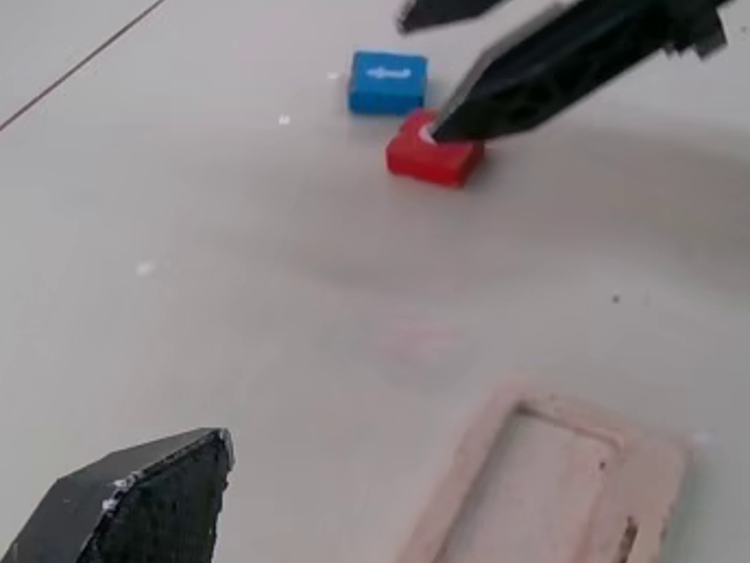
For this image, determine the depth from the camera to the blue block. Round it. 13 inches
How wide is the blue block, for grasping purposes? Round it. 1 inch
